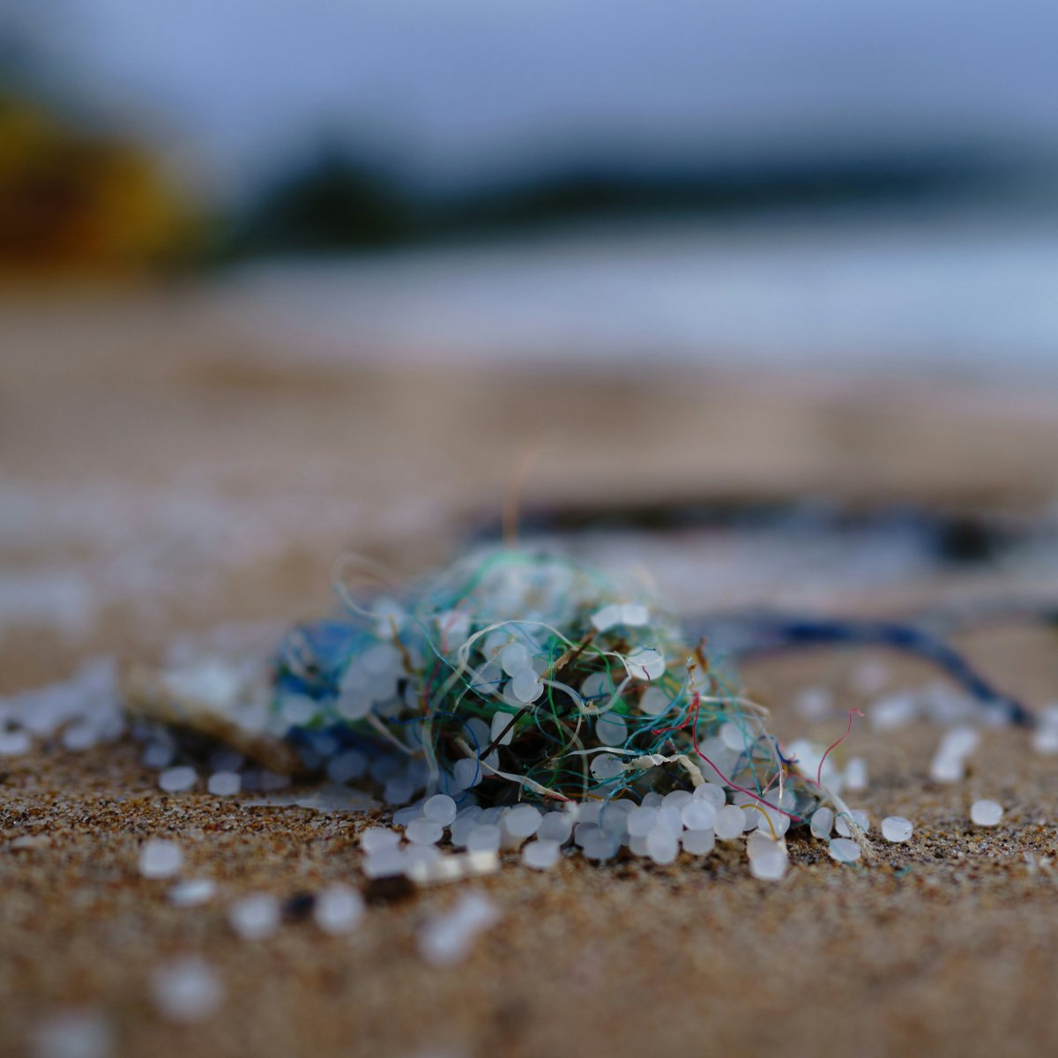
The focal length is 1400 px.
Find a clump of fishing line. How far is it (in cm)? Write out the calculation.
Pixel: (529, 696)
Edges: (279, 654), (842, 806)
Size in pixels = sqrt((842 - 279)^2 + (806 - 654)^2) = 583 px
Real size: about 7.0 cm
Distance from the camera = focal length * real size / size in pixels = 1400 * 7.0 / 583 = 16.8 cm
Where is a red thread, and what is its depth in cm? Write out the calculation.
Pixel: (836, 745)
Edges: (815, 784), (858, 709)
Size in pixels = sqrt((858 - 815)^2 + (784 - 709)^2) = 86 px
Real size: about 1.0 cm
Distance from the camera = focal length * real size / size in pixels = 1400 * 1.0 / 86 = 16.3 cm
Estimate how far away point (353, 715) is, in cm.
17.5
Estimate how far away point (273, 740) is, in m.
0.179
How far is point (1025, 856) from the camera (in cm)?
16.3
